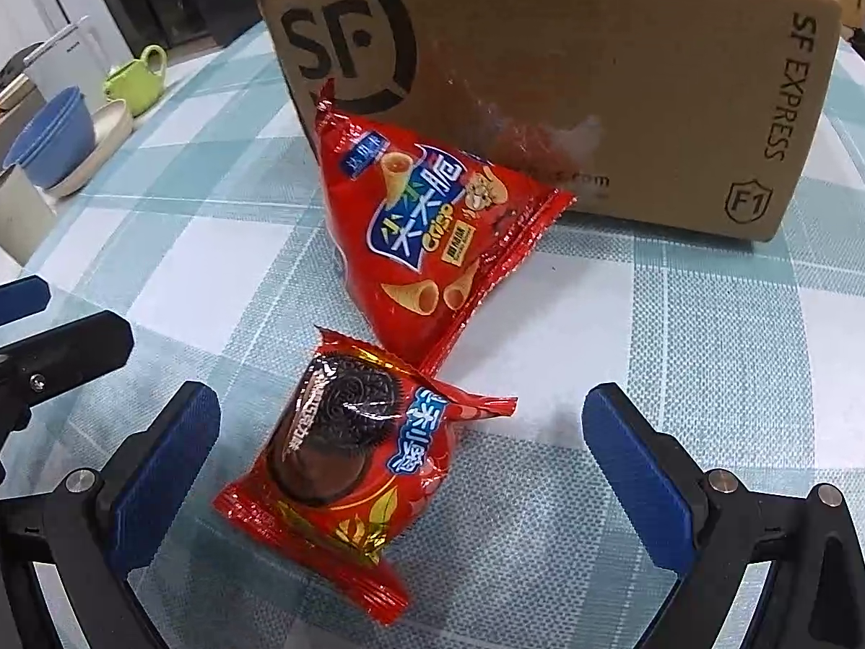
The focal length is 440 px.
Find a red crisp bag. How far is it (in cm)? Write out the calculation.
Location: (430, 225)
Endpoints: (374, 330), (447, 148)
Size in the image = √((447 − 374)² + (330 − 148)²) = 196 px
True size ≈ 6.1 cm
Distance from the camera = focal length × true size ÷ size in the image = 440 × 6.1 ÷ 196 = 13.7 cm
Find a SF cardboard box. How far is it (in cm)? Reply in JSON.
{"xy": [651, 82], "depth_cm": 10.8}
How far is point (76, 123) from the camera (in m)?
0.520
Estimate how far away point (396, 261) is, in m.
0.133
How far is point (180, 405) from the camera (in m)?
0.091
